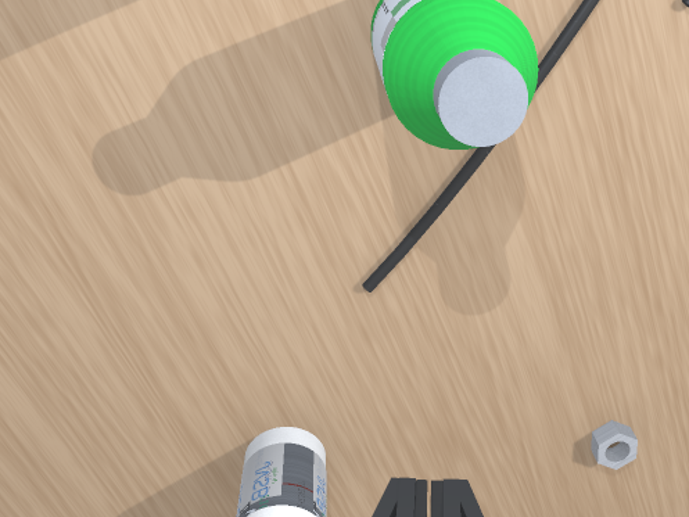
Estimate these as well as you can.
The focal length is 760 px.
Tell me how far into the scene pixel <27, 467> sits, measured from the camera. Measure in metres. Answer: 0.47 m
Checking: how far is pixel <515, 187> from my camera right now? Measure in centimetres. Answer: 40 cm
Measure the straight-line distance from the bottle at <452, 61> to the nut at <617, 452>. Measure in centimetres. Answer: 33 cm
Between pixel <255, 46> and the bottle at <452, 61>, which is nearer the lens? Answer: the bottle at <452, 61>
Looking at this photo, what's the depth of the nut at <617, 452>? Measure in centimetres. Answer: 48 cm
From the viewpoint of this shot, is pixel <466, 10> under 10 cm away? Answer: no
